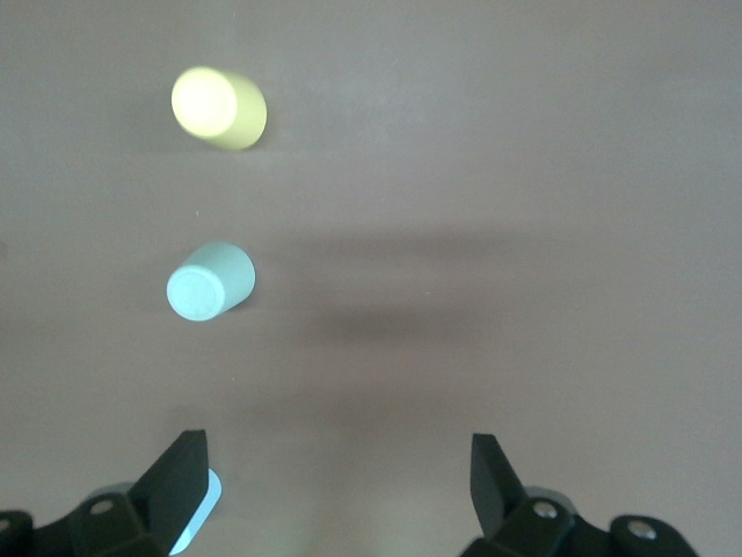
### Along the gripper's pointing axis, does a displacement of 50 cm leave the fingertips short of the plane level with the yellow cup located at 220,109?
no

### Using the wrist camera's axes, express the position of the light blue cup located at 215,279 relative to the yellow cup located at 220,109 as left/right, up/down and forward/back distances. (Unit: cm)
left by 1.7 cm, down by 14.3 cm, forward by 3.4 cm

